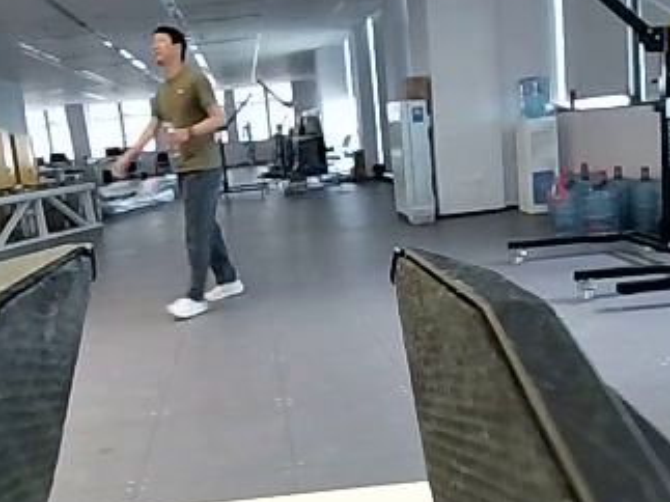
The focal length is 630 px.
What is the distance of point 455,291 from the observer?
0.08 metres

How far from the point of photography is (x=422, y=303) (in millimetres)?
93

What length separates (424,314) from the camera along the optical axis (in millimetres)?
93

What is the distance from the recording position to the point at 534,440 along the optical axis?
2.61 inches
